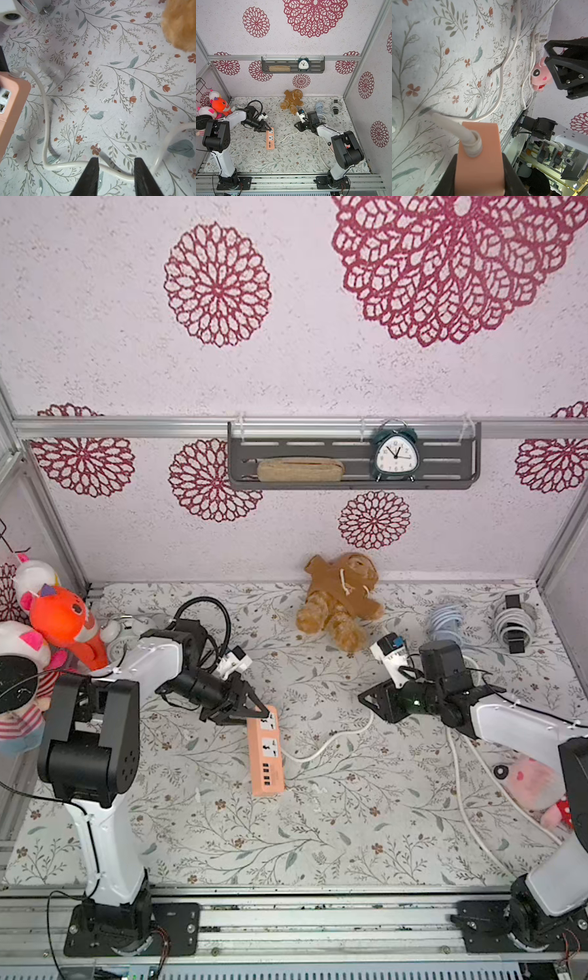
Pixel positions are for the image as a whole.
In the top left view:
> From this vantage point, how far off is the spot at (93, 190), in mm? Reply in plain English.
The estimated depth of the spot at (93, 190) from the camera is 84mm.
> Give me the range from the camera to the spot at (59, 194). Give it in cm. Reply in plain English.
In this image, the depth of the spot at (59, 194) is roughly 20.6cm.
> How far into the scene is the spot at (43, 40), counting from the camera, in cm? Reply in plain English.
Relative to the camera, the spot at (43, 40) sits at a depth of 37.9cm.
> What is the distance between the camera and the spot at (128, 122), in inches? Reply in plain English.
In this image, the depth of the spot at (128, 122) is roughly 7.4in.
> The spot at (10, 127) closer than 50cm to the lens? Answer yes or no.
Yes.
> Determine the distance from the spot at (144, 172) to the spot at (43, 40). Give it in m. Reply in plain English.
The actual distance between the spot at (144, 172) and the spot at (43, 40) is close to 0.407m.
